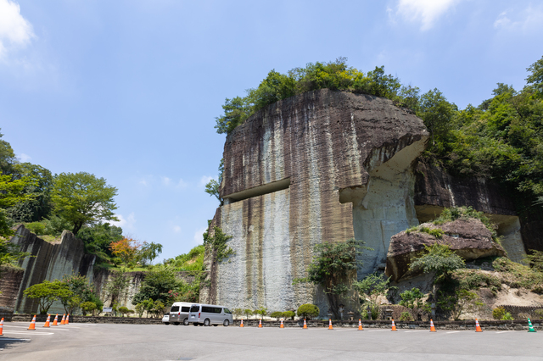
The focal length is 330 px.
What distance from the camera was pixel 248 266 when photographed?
75.2 feet

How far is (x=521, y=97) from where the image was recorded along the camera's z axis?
28.2 m

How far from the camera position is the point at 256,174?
24891 mm

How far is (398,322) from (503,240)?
63.1 ft

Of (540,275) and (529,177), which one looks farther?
(529,177)

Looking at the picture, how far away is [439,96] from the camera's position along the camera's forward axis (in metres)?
25.4

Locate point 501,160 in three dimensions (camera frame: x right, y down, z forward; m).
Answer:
(17.70, -1.54, 25.70)

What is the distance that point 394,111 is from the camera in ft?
74.1

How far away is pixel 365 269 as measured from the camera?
2162 centimetres

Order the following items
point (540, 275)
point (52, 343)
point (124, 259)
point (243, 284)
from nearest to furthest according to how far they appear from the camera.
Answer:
point (52, 343) → point (540, 275) → point (243, 284) → point (124, 259)

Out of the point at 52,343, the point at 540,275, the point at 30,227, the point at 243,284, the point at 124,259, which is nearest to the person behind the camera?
the point at 52,343

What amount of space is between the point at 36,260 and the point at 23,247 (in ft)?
4.53

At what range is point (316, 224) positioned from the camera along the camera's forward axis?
20812mm

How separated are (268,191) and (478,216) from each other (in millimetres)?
13875

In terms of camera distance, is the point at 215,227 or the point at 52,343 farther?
the point at 215,227

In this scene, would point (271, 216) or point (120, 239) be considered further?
point (120, 239)

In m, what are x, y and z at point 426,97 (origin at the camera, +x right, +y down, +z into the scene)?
(11.93, -6.44, 25.67)

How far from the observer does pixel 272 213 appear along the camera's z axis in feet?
75.6

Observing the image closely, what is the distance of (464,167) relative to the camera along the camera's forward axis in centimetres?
2567

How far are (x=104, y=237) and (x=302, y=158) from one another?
22.6m

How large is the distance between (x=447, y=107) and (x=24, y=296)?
109 feet

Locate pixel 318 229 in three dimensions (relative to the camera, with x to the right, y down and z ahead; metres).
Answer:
(2.91, 3.02, 20.62)

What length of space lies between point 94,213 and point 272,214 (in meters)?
19.1
